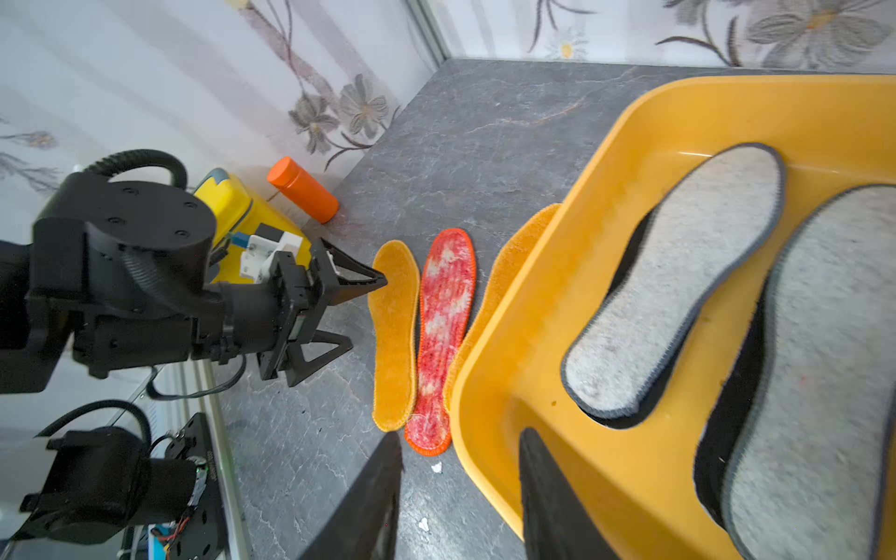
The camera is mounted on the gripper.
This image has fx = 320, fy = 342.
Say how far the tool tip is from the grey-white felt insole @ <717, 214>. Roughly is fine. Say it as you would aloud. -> twenty-eight centimetres
